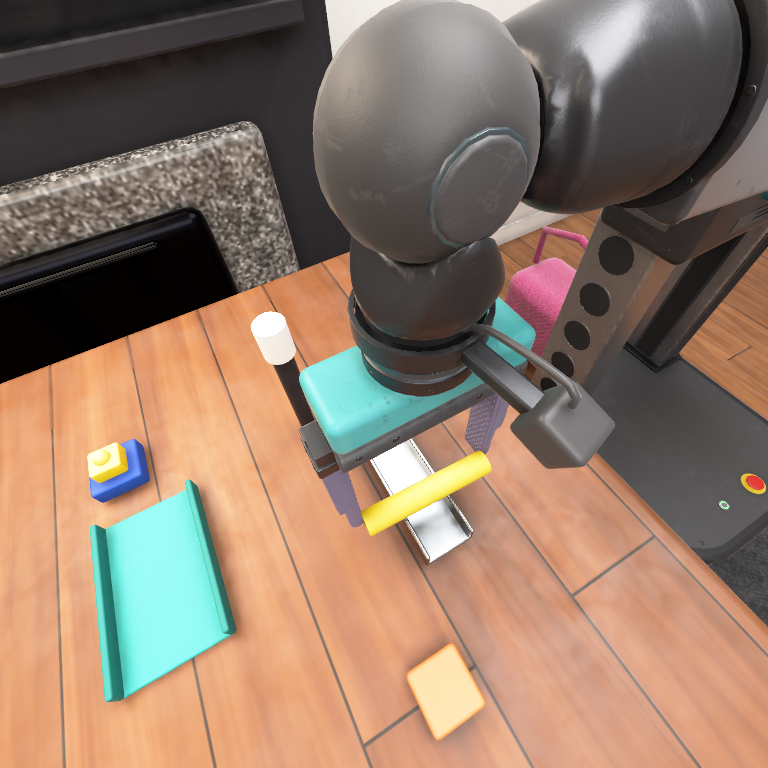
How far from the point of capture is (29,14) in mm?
472

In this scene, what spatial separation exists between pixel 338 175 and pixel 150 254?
2.087 ft

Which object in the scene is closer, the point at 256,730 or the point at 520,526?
the point at 256,730

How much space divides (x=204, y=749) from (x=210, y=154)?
0.71m

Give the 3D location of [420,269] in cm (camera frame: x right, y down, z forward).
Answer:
(1.3, -4.0, 13.8)

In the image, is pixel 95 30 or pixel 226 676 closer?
pixel 226 676

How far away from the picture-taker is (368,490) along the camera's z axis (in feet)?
1.32

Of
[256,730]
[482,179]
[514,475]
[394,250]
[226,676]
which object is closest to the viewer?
[482,179]

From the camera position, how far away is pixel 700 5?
11.7 cm

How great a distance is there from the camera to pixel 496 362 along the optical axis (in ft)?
0.54

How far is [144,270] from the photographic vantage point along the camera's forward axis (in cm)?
63.6

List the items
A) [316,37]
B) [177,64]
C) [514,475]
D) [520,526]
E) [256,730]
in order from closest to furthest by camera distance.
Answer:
1. [256,730]
2. [520,526]
3. [514,475]
4. [177,64]
5. [316,37]

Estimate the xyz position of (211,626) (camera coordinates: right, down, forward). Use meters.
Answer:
(-0.147, 0.206, 0.335)

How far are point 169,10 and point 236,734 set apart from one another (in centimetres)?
81.3

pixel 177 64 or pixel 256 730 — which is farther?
pixel 177 64

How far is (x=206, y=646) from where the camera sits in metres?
0.33

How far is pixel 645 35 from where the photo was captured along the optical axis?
4.41 inches

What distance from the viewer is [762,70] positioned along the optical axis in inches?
4.83

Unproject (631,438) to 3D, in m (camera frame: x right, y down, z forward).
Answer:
(0.607, 0.134, 0.968)

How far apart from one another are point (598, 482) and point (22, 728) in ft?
1.74

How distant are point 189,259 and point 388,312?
638 millimetres

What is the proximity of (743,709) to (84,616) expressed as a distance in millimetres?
532

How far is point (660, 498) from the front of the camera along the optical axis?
2.885 feet
